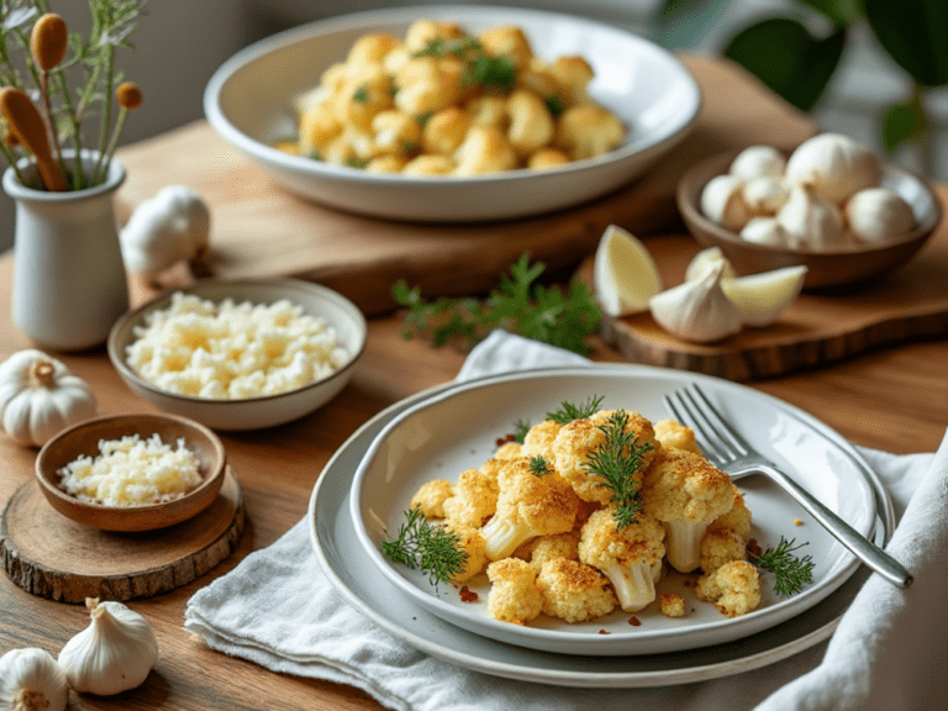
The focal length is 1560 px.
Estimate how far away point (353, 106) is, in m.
1.075
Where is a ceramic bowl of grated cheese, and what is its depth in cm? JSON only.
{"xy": [240, 351], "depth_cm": 86.9}
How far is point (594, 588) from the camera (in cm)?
69.4
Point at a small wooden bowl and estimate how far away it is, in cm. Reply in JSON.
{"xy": [815, 261], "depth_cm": 94.9}
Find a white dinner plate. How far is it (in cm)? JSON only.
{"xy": [535, 662], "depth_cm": 68.3}
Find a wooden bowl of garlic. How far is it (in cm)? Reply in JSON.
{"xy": [810, 210], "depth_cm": 95.2}
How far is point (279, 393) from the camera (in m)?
0.841
